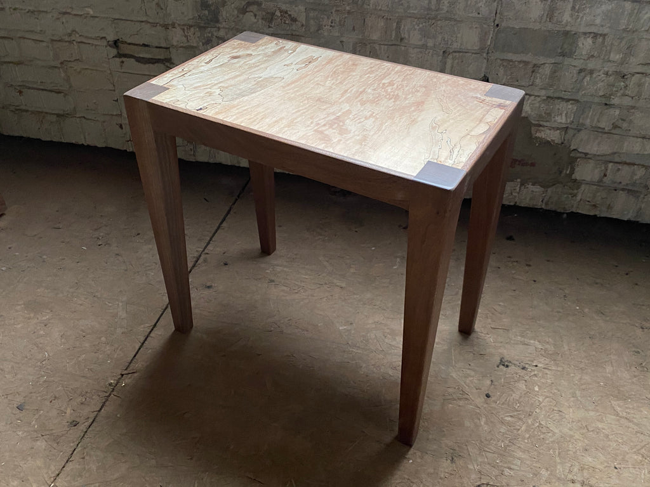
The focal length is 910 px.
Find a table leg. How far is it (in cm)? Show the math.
Position in the image: (423, 295)
Opposite edges: (407, 443), (437, 188)
Size in the image = sqrt((437 - 407)^2 + (443 - 188)^2) = 257 px
True size: about 45.3 cm
Distance = focal length * true size / size in the image = 910 * 45.3 / 257 = 160.4 cm
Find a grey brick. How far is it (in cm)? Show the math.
Position in the image: (534, 42)
Opposite edges: (494, 39), (574, 44)
Size in the image = sqrt((574 - 494)^2 + (44 - 39)^2) = 80 px
True size: about 19.0 cm
Distance = focal length * true size / size in the image = 910 * 19.0 / 80 = 216.1 cm
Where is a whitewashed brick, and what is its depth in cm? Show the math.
Position in the image: (607, 201)
Opposite edges: (577, 197), (639, 205)
Size in the image = sqrt((639 - 577)^2 + (205 - 197)^2) = 63 px
True size: about 16.3 cm
Distance = focal length * true size / size in the image = 910 * 16.3 / 63 = 235.4 cm
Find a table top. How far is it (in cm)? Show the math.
Position in the image: (339, 104)
Opposite edges: (134, 90), (498, 127)
Size in the image = sqrt((498 - 134)^2 + (127 - 90)^2) = 366 px
True size: about 69.9 cm
Distance = focal length * true size / size in the image = 910 * 69.9 / 366 = 173.8 cm
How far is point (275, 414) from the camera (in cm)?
187.7
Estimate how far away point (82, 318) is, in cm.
209.0
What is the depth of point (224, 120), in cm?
166.2
